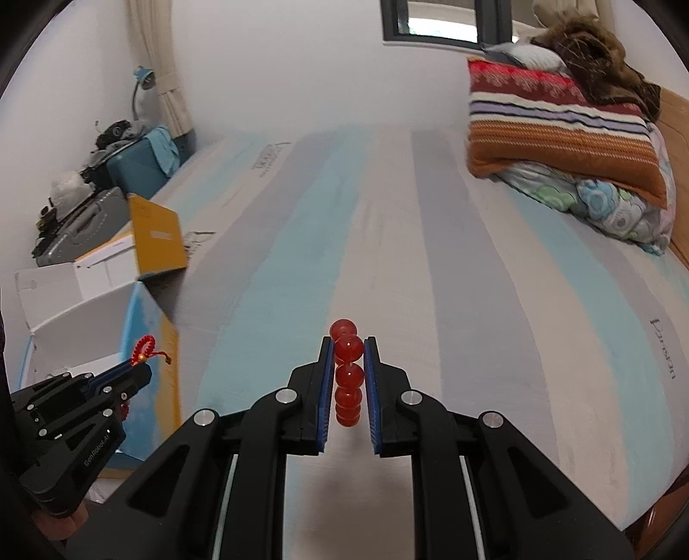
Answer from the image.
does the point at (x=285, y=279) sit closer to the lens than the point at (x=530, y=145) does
Yes

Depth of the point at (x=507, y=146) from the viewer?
Roughly 581 millimeters.

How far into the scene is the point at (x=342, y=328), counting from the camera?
That's 130 millimeters.

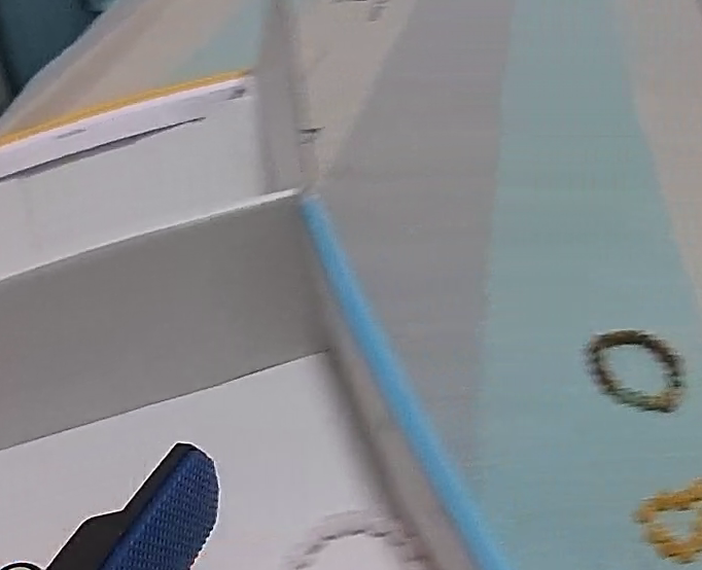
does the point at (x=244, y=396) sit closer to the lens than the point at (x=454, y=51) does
Yes

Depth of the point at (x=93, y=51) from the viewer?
Roughly 821 millimeters.

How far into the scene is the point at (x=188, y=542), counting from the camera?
That's 105 millimeters.

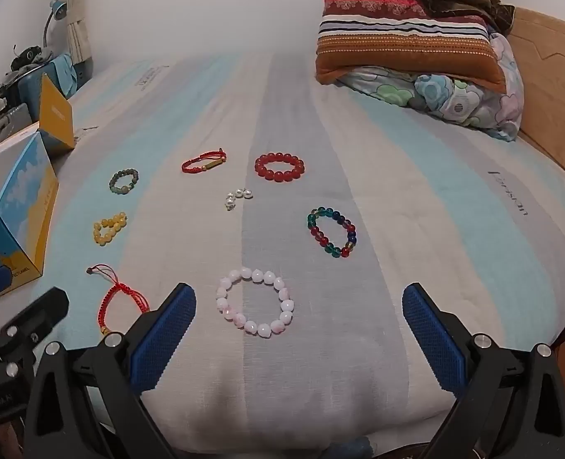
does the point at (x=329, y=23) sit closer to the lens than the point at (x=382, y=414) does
No

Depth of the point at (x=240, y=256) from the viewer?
Roughly 265 millimeters.

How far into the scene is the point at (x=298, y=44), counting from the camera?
That's 999 millimeters.

